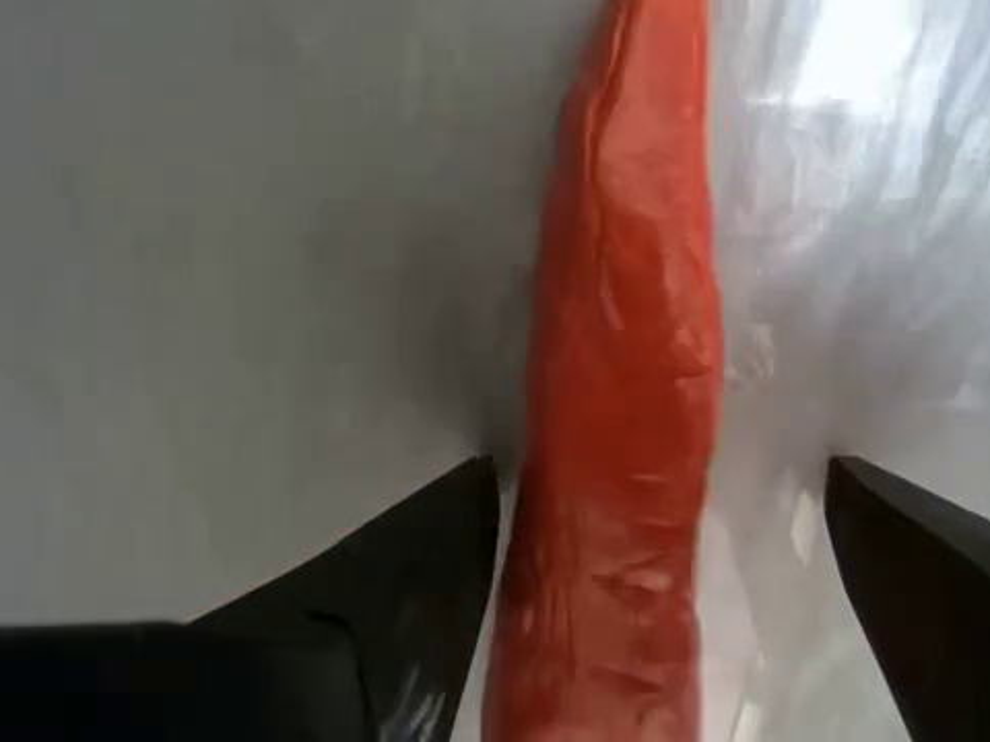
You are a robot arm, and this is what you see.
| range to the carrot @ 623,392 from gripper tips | 2.5 centimetres. |
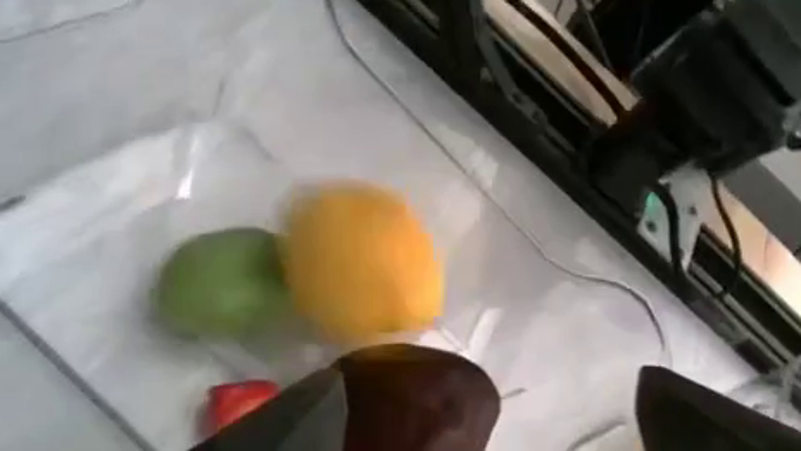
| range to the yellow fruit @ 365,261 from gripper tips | 15.3 centimetres. |
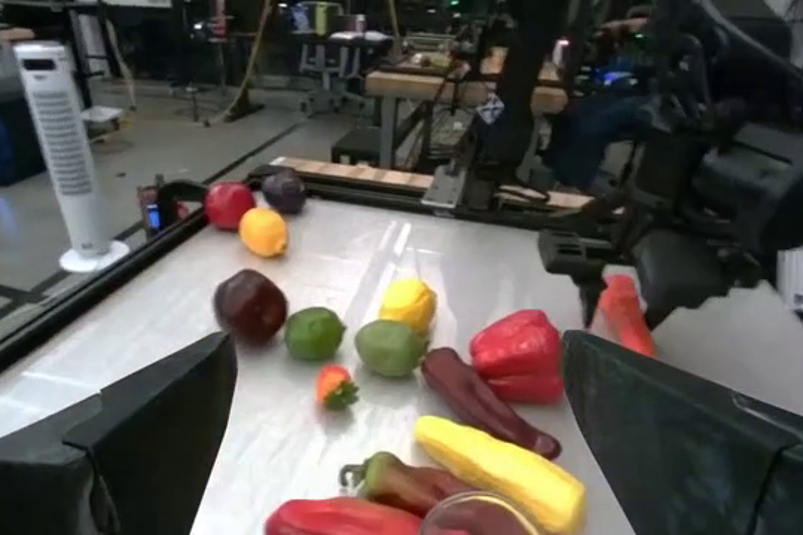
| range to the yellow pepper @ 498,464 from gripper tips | 24.4 centimetres. |
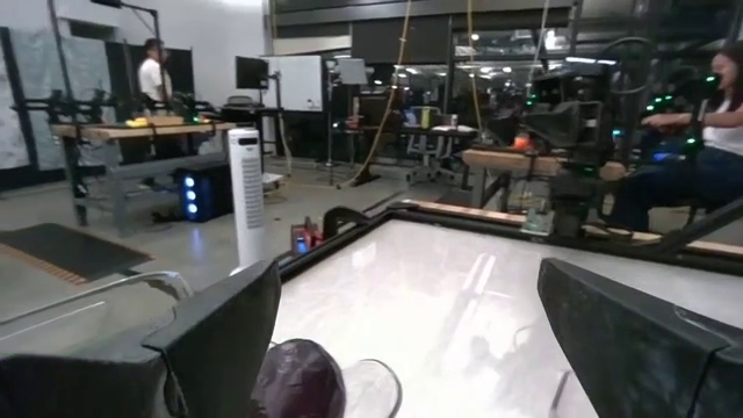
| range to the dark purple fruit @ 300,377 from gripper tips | 10.0 centimetres. |
